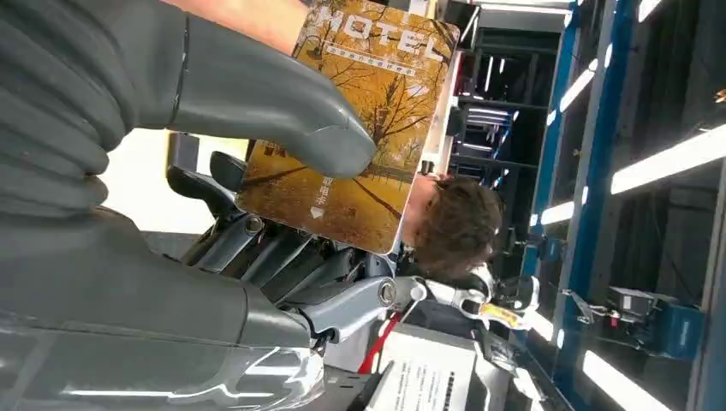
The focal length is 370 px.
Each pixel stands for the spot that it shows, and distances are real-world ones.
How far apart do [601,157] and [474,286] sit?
2505 millimetres

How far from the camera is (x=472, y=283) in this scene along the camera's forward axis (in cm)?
186.6

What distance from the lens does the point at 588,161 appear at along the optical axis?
3488 mm

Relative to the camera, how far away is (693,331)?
1635mm

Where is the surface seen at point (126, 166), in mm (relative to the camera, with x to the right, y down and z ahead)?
(-298, -53, 462)

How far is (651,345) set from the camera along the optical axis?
174.2 cm

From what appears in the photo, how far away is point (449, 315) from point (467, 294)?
16.172ft

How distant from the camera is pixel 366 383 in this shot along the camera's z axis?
1229 mm

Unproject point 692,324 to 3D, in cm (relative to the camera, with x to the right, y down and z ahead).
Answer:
(146.9, 51.8, 164.0)

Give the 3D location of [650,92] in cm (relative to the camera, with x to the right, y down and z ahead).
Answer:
(241.3, -97.3, 308.6)

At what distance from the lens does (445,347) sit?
19.222 ft

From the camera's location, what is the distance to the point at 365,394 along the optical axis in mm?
1155

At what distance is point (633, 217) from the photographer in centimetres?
306.8

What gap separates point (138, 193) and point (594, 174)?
3.878 m

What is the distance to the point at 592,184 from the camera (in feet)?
11.309
